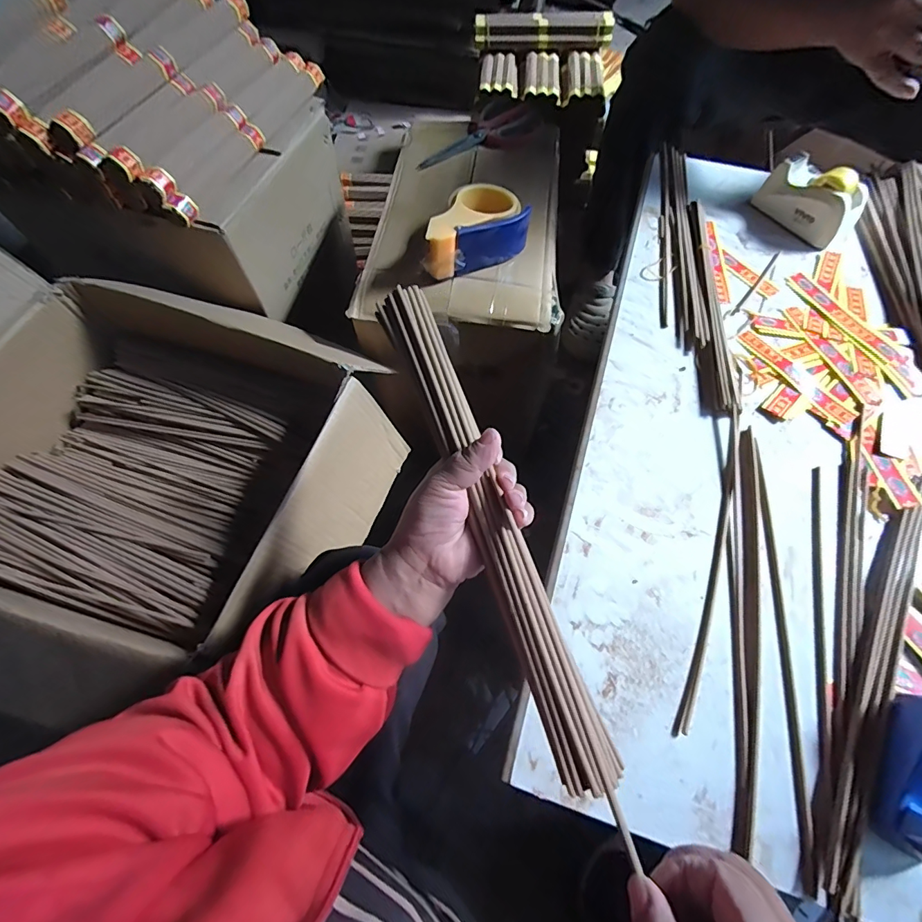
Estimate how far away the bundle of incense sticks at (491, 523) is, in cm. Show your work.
Endpoints: (390, 293), (601, 796)
True span ~ 37.4 cm
Span in pixels = sqrt((601 - 390)**2 + (796 - 293)**2) = 545 px
Focal length ~ 450 px
Distance = focal length * true span / span in pixels = 450 * 37.4 / 545 = 30.9 cm
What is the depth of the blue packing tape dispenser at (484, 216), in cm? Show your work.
Endpoints: (425, 230), (528, 230)
True span ~ 13.5 cm
Span in pixels = 528 - 425 = 103 px
Distance = focal length * true span / span in pixels = 450 * 13.5 / 103 = 59.0 cm
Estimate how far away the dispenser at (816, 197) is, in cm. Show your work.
Endpoints: (774, 169), (854, 226)
True span ~ 12.3 cm
Span in pixels = sqrt((854 - 774)**2 + (226 - 169)**2) = 98 px
Distance = focal length * true span / span in pixels = 450 * 12.3 / 98 = 56.5 cm
